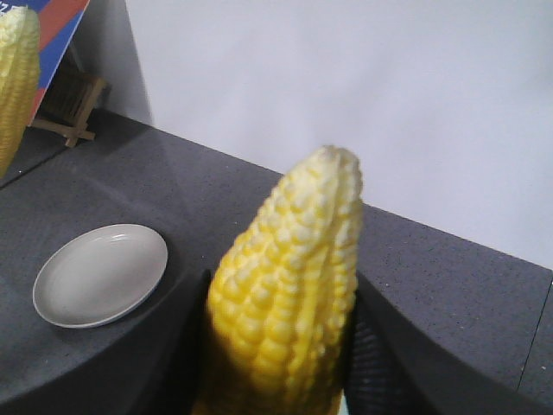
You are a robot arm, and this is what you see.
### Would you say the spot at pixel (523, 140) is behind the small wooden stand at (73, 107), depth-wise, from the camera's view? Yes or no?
No.

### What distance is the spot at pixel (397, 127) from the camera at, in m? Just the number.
0.656

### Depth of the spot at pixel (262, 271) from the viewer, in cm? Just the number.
9.5

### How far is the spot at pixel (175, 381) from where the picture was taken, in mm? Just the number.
79

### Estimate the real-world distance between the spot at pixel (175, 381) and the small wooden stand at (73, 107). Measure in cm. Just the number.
112.8

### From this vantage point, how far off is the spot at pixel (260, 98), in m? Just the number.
0.802

